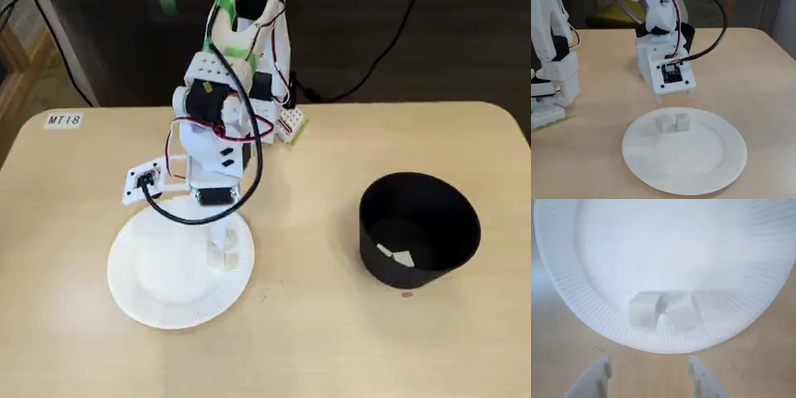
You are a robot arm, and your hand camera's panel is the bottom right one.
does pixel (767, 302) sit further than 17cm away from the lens no
